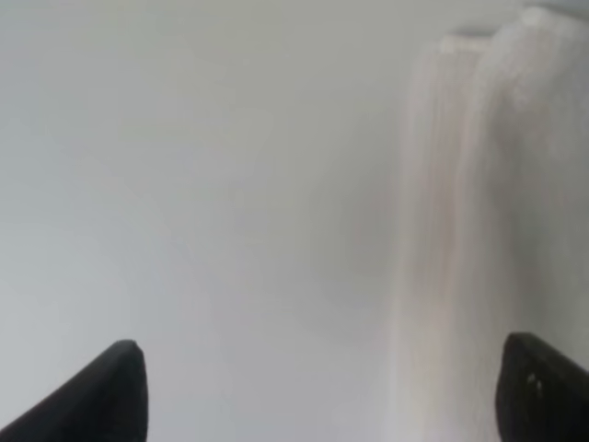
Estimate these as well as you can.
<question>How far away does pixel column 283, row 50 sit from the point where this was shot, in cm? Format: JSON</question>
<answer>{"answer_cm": 18.7}</answer>
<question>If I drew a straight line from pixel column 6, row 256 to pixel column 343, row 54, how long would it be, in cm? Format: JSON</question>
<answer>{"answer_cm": 13.2}</answer>
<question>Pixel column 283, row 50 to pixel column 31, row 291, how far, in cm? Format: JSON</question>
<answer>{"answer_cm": 11.7}</answer>
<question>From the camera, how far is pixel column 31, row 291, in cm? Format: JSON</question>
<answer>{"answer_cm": 18.9}</answer>
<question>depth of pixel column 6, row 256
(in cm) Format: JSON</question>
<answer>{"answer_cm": 18.9}</answer>
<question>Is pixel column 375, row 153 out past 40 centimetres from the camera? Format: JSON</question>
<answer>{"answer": false}</answer>
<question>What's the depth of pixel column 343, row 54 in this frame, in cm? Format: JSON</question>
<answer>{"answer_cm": 18.7}</answer>
